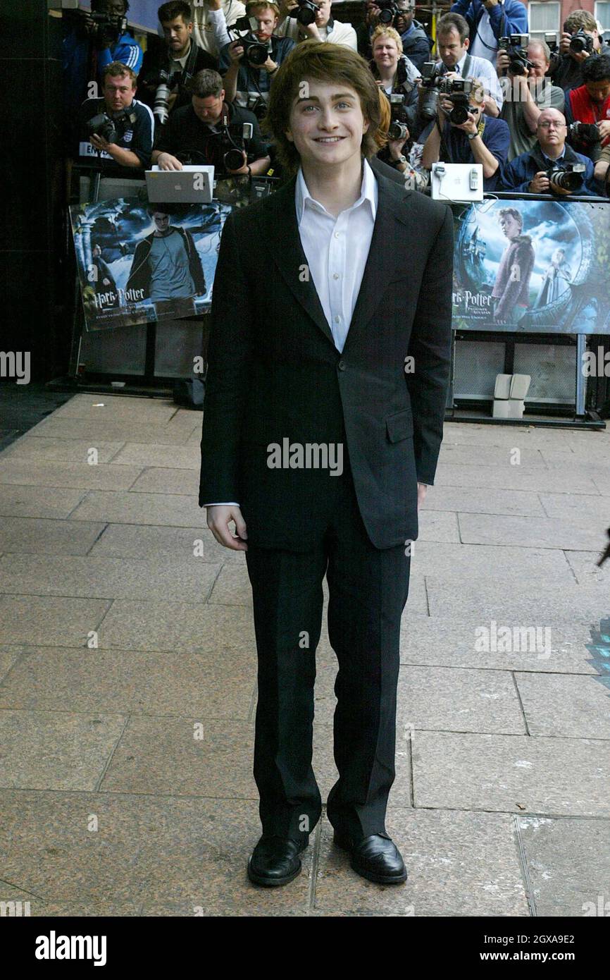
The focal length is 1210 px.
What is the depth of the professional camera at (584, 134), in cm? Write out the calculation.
Endpoints: (568, 130), (599, 136)
Physical size ~ 27.2 cm
Apparent size = sqrt((599 - 568)**2 + (136 - 130)**2) = 32 px
Distance from the camera = focal length * physical size / apparent size = 1210 * 27.2 / 32 = 1028.5 cm
